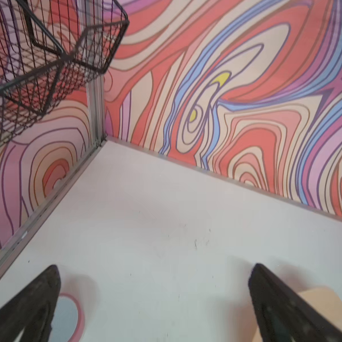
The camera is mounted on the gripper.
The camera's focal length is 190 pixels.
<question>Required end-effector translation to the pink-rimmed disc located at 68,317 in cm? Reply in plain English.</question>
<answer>To get to the pink-rimmed disc located at 68,317: 11.0 cm to the left, 18.9 cm down and 8.3 cm forward.</answer>
